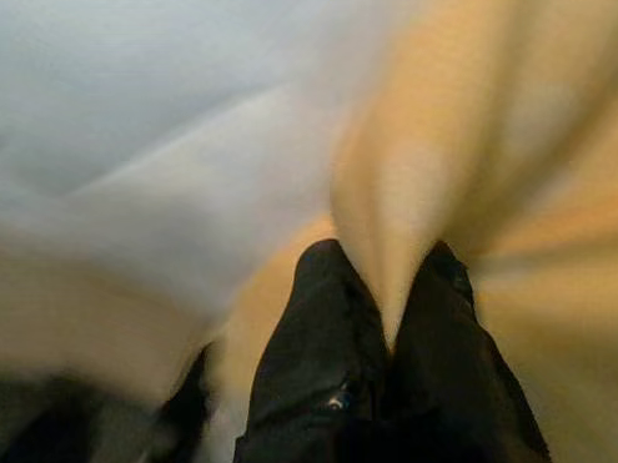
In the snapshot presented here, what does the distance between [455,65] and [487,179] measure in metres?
0.017

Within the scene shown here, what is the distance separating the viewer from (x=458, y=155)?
0.066m

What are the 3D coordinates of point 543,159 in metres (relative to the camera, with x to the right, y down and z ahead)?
(0.036, -0.011, 0.075)

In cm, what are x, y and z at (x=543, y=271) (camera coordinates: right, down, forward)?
(4.2, 0.7, 8.8)

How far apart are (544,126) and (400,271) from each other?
0.031 metres

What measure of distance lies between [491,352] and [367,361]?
0.017 meters

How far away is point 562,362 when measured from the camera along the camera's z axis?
0.090m

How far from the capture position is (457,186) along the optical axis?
6.6 cm

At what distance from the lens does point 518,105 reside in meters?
0.074

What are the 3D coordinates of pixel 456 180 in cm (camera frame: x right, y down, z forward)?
(1.9, -0.7, 6.6)

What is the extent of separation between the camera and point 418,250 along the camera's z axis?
0.219ft

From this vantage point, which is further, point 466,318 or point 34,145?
point 34,145

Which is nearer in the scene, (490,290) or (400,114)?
(400,114)

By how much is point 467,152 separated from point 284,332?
3.5 centimetres

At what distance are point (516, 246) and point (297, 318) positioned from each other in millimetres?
41

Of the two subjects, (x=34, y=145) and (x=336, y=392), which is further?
(x=34, y=145)

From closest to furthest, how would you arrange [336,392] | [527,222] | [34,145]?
[336,392]
[527,222]
[34,145]

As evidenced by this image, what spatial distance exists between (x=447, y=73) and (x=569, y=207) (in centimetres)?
3.1

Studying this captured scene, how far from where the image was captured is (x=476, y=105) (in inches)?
2.82

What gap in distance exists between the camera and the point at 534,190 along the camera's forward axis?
7.8 centimetres

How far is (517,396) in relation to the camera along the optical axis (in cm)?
6.1

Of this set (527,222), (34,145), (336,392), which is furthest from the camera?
(34,145)

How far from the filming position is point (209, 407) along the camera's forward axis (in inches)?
5.77
